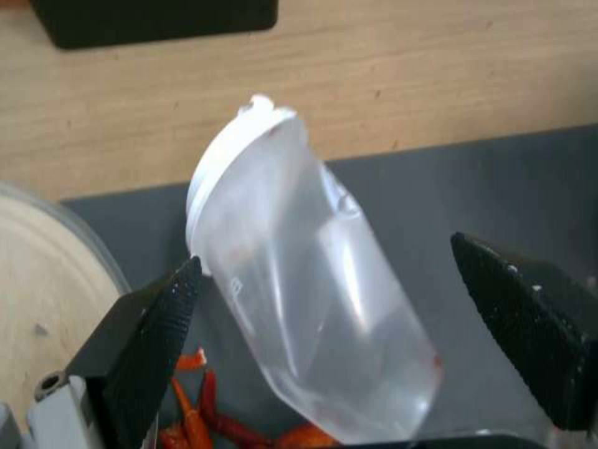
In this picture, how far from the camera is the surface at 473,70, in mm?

roughly 341 millimetres

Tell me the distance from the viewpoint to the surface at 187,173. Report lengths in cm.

roughly 26 centimetres

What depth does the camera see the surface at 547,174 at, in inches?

roughly 11 inches

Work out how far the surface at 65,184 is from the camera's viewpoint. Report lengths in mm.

roughly 251 millimetres

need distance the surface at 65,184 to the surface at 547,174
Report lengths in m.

roughly 0.44 metres

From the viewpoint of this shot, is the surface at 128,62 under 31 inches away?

yes

